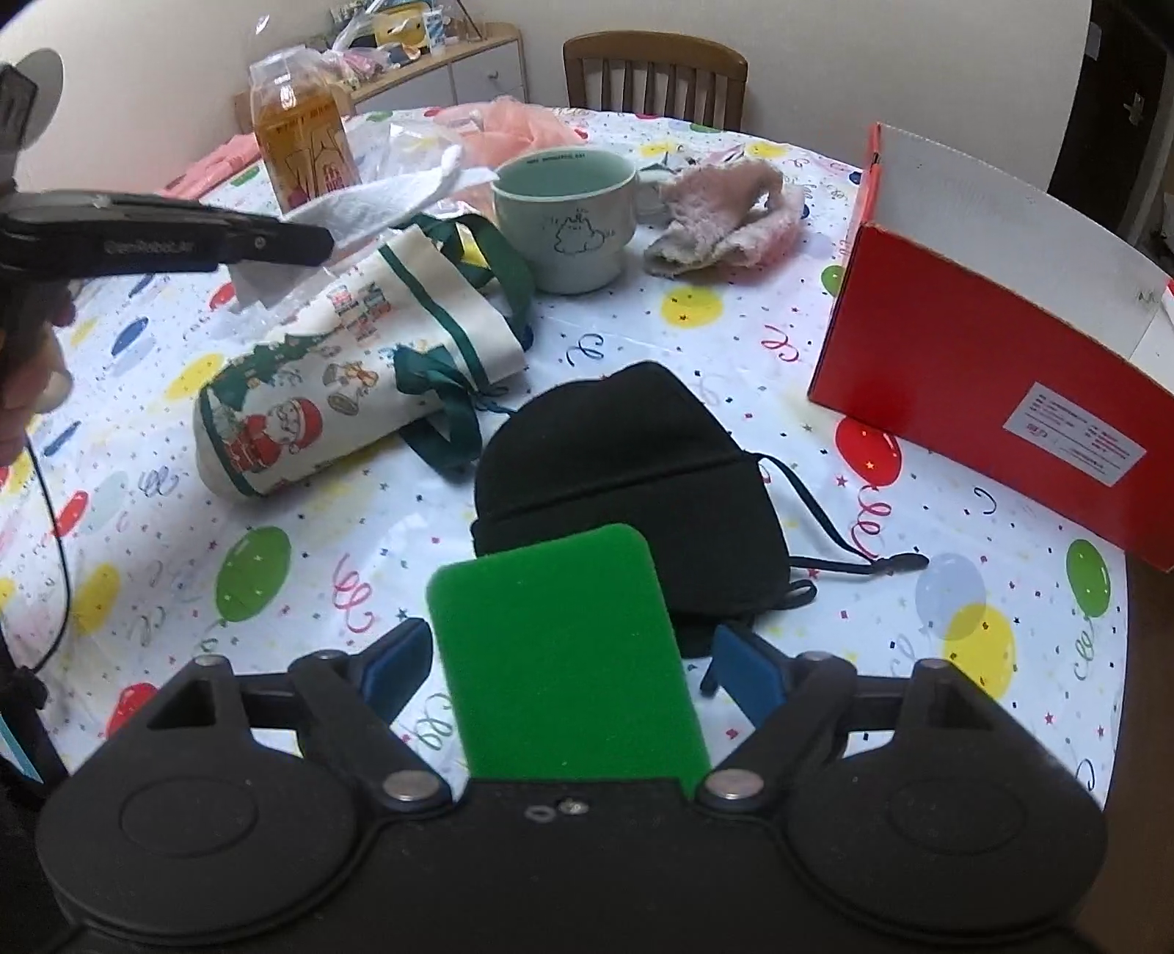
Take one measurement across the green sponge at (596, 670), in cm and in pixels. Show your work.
True size ≈ 5.6 cm
Edges: (453, 709), (677, 649)
Size in pixels = √((677 - 453)² + (709 - 649)²) = 232 px
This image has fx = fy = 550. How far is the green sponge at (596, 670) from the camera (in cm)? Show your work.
Depth = focal length · true size / size in pixels = 550 · 5.6 / 232 = 13.3 cm
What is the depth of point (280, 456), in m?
0.236
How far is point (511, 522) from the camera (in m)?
0.212
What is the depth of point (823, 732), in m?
0.069
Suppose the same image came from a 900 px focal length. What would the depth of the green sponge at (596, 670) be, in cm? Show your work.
Depth = focal length · true size / size in pixels = 900 · 5.6 / 232 = 21.7 cm
